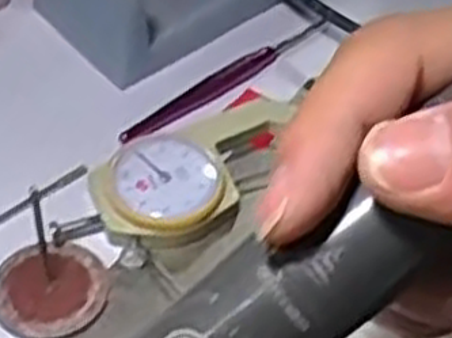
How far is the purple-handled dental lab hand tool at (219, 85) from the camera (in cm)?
36.4
